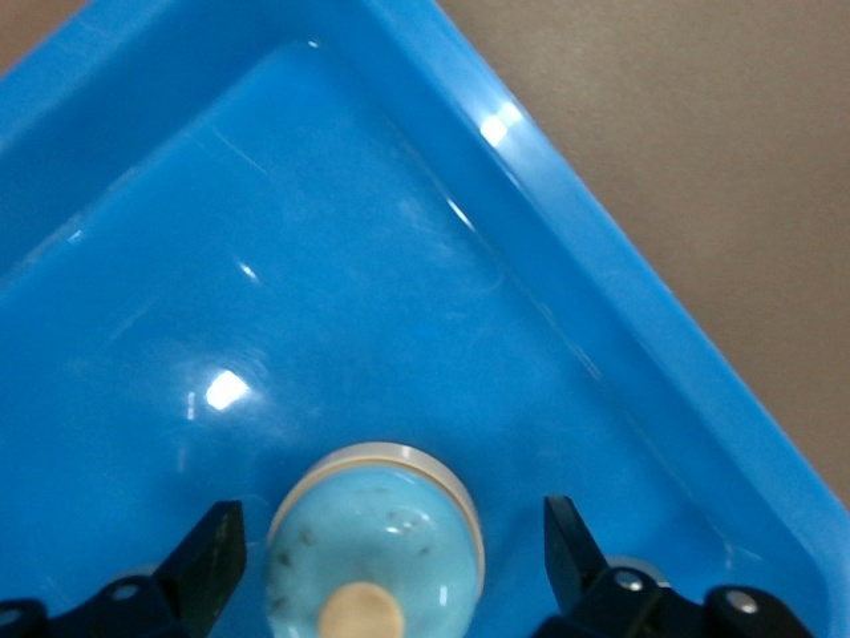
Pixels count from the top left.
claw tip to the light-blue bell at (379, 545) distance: 3.8 cm.
